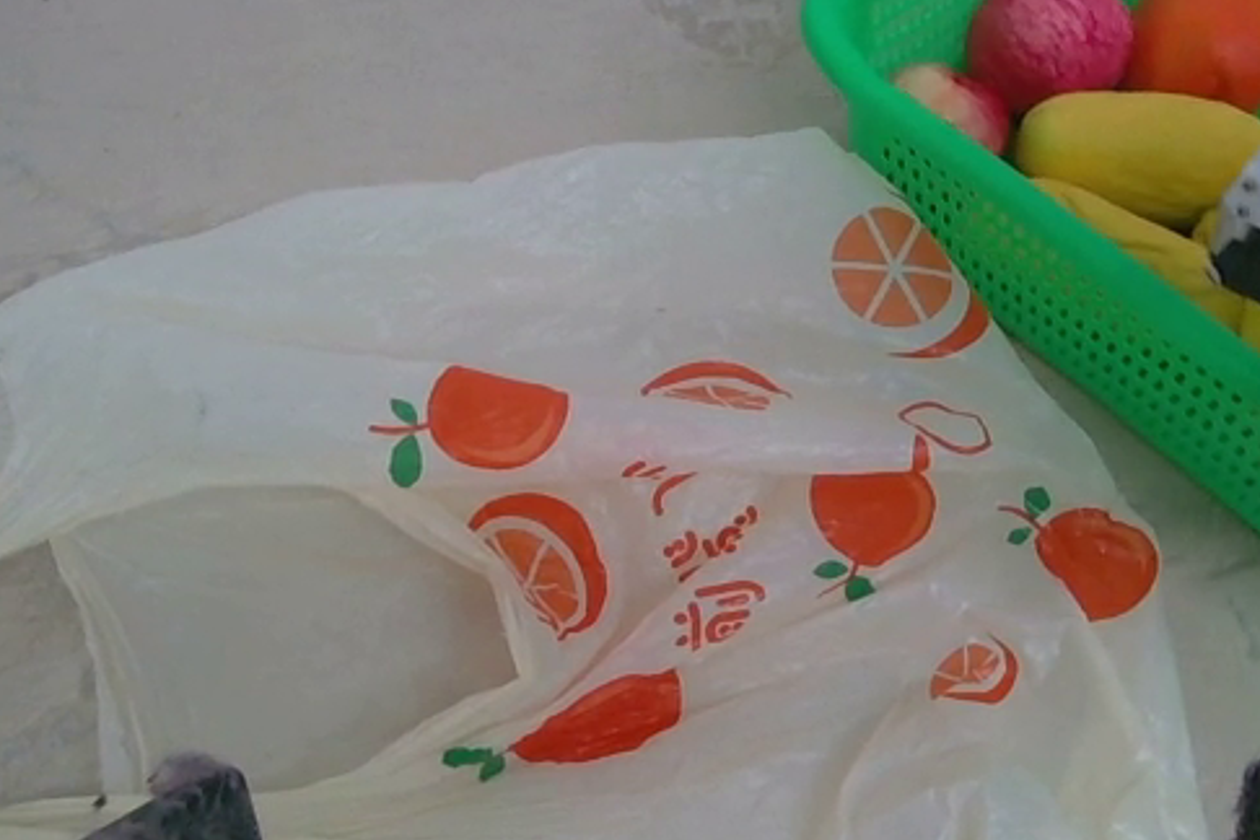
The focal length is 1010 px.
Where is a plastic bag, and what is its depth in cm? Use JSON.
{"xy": [690, 701], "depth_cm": 33.9}
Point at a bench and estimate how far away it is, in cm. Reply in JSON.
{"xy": [304, 27], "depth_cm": 46.6}
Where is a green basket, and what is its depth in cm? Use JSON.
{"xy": [1082, 338], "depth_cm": 37.6}
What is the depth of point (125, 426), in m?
0.305
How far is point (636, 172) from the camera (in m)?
0.359
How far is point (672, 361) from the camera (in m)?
0.348
